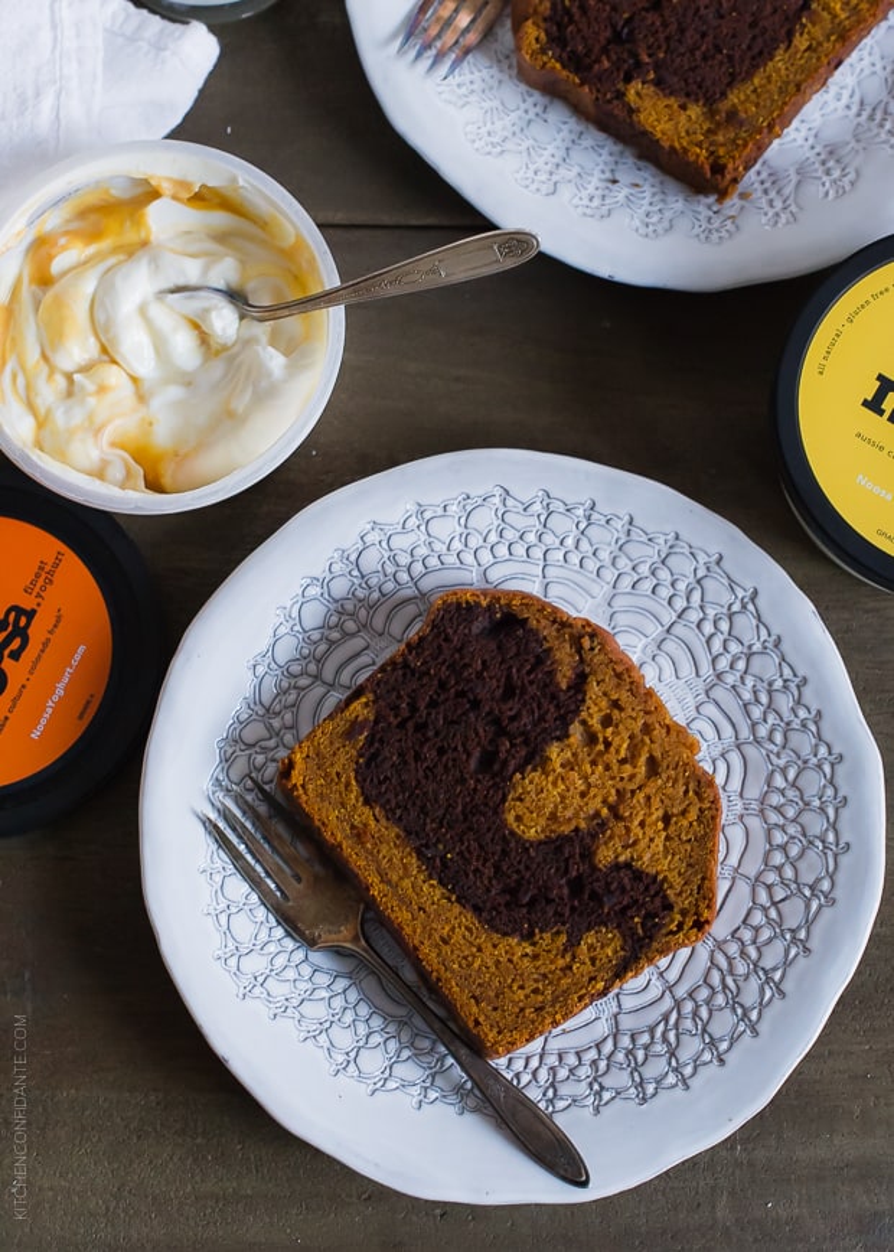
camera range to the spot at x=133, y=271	53 centimetres
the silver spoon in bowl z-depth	53 centimetres
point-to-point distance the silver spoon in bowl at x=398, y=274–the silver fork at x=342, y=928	20 centimetres
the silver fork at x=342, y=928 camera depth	54 centimetres
